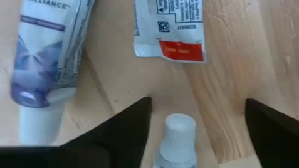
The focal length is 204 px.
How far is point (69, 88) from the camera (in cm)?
9.4
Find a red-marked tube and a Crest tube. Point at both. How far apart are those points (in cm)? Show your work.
Red-marked tube: at (168, 9), depth ~ 8.1 cm
Crest tube: at (57, 33), depth ~ 8.1 cm
Offset in the image plane ~ 4.6 cm
Depth offset = 8.1 - 8.1 = 0.0 cm
Distance = sqrt(offset in the image plane**2 + depth offset**2) = sqrt(4.6**2 + 0.0**2) = 4.6 cm
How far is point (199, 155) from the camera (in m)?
0.119
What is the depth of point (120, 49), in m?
0.103
